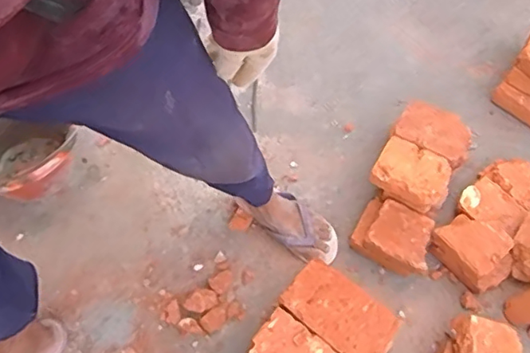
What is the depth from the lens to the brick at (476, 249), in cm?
110.1
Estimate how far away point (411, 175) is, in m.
1.09
